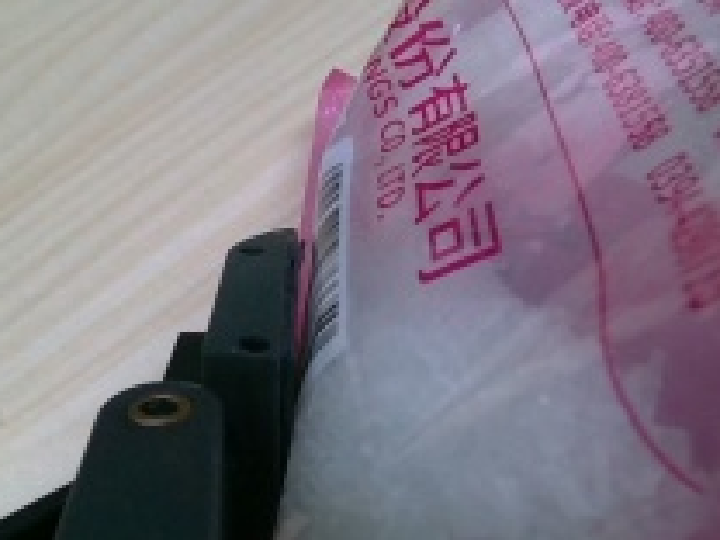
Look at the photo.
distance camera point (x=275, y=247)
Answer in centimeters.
Around 10.9 cm.
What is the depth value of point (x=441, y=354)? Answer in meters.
Around 0.078 m.
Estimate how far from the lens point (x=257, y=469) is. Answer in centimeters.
Around 8.2 cm.
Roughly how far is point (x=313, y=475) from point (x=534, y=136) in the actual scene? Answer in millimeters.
Around 49 mm.
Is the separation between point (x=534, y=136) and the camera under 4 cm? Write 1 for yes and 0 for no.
0
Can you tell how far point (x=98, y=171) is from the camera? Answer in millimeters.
Around 192 mm.
